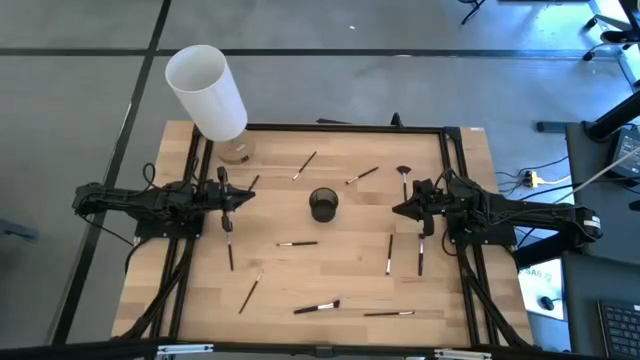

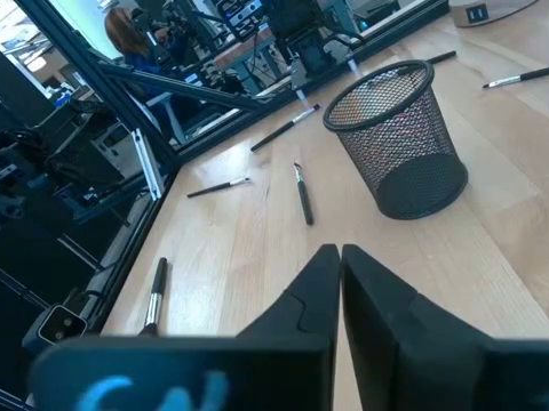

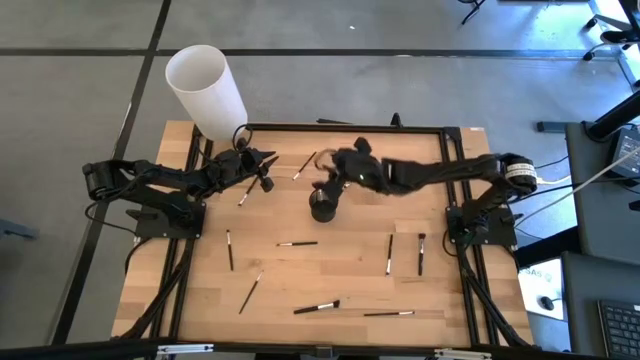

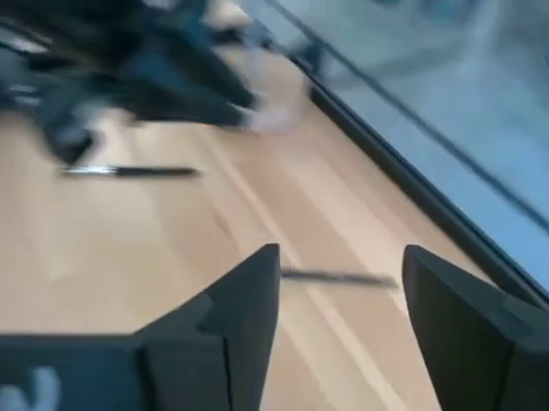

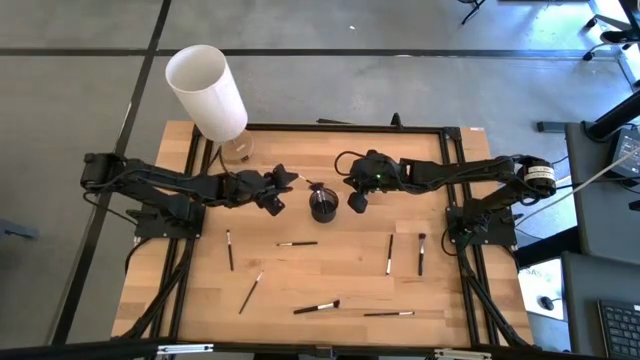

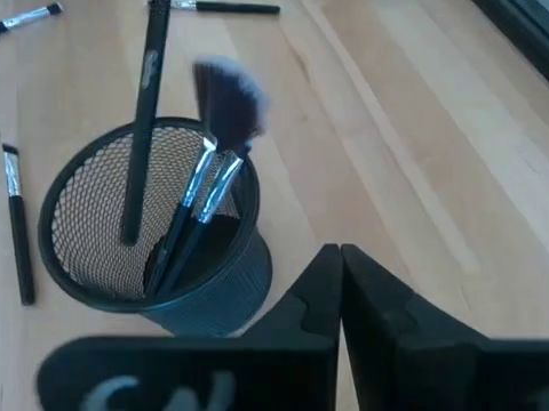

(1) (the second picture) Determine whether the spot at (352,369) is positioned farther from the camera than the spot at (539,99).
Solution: Nope
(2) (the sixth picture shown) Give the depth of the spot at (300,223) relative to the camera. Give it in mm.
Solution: 264 mm
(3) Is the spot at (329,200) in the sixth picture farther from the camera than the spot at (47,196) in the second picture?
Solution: Nope
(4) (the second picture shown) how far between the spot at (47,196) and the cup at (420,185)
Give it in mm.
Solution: 868 mm
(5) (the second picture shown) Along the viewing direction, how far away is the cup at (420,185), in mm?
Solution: 285 mm
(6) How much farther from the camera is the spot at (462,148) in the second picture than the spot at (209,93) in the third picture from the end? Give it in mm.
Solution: 60 mm
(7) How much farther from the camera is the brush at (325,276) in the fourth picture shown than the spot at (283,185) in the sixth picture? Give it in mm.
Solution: 55 mm
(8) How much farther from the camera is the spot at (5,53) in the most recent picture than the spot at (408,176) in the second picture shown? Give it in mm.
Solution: 92 mm
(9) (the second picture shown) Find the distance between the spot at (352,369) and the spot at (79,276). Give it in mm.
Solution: 2416 mm
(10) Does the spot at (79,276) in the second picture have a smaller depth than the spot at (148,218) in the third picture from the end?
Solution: Nope
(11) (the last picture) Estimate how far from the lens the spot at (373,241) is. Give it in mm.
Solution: 252 mm
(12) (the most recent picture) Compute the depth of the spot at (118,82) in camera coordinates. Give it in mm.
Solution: 345 mm
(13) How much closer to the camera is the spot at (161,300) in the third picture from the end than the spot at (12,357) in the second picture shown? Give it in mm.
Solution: 1448 mm
